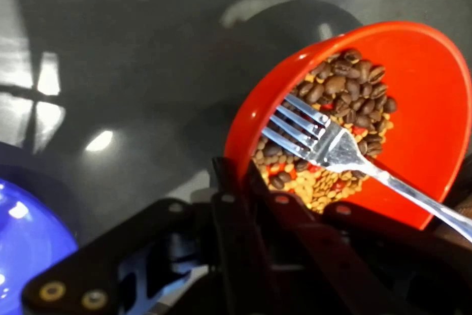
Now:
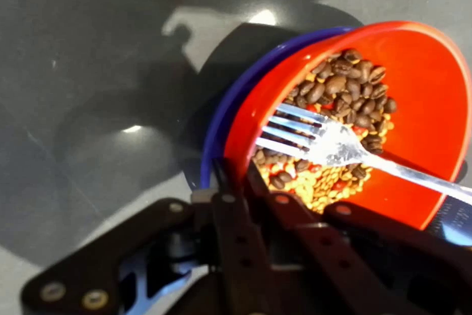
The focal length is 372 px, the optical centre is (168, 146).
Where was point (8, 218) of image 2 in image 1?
out of view
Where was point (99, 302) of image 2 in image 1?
on the gripper
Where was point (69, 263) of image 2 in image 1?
on the gripper
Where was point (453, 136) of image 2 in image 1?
moved
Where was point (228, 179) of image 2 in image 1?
on the gripper
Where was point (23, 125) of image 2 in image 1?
out of view
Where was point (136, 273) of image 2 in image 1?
on the gripper
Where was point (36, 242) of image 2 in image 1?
out of view
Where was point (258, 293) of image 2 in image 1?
on the gripper
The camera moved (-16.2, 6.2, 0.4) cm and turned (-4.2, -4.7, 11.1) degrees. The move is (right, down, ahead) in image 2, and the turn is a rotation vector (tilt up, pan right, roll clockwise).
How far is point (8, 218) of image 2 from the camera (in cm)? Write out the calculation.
Match in image 1: out of view, so can't triangulate
Depth ≈ 22.0 cm
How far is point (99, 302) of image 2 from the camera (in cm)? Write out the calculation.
Match in image 1: it moves with the camera, so can't triangulate
Depth ≈ 8.5 cm
